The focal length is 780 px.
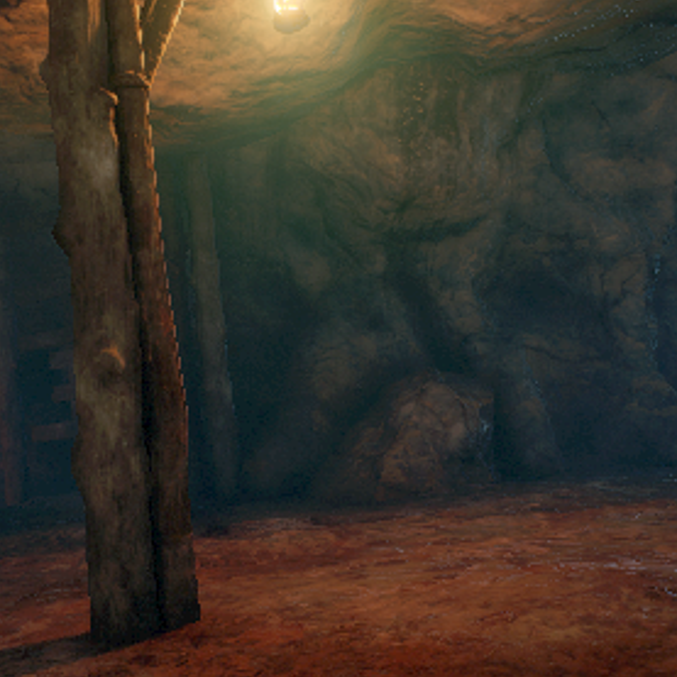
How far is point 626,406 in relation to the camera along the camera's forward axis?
411 inches

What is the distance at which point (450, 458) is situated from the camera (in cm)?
881

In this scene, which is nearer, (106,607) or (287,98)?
(106,607)

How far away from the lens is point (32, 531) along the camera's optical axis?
7.46 meters

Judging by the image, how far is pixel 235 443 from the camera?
963 centimetres

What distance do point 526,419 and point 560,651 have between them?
269 inches

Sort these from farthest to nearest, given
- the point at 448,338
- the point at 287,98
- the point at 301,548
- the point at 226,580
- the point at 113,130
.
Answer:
1. the point at 448,338
2. the point at 287,98
3. the point at 301,548
4. the point at 226,580
5. the point at 113,130

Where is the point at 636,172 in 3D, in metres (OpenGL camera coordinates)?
(3.83, 2.22, -11.33)

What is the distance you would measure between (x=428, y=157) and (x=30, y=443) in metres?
7.33

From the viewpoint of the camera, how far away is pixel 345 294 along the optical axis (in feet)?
36.7

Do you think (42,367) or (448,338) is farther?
(42,367)

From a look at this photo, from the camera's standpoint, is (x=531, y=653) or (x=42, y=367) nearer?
(x=531, y=653)

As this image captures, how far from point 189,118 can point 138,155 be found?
4391mm

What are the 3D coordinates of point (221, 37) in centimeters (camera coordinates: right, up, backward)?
(-115, 284, -730)

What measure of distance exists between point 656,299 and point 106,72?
9.81m

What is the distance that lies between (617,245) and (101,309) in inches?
334

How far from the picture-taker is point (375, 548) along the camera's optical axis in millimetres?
5642

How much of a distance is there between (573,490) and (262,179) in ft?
18.2

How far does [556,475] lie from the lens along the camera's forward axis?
945cm

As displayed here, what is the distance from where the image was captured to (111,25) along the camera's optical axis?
4.16 m

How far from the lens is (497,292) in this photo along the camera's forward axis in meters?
11.4

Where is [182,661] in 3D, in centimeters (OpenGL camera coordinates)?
(-70, -142, -336)

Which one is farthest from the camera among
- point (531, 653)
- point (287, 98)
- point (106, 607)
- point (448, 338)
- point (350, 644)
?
point (448, 338)
